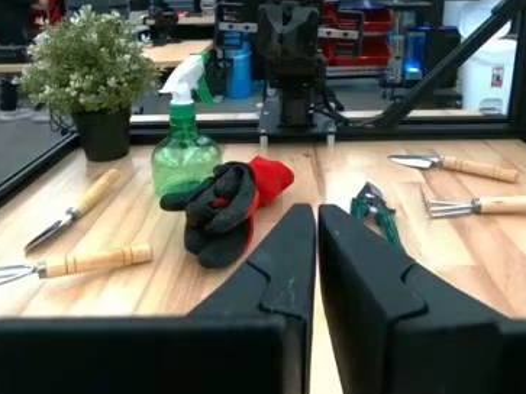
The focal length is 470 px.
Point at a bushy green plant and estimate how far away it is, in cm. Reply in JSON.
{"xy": [89, 76], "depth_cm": 61.7}
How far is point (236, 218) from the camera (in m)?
0.427
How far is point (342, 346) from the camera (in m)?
0.083
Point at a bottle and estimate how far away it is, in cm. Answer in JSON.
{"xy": [189, 152], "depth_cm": 52.2}
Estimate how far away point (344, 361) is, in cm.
8.3
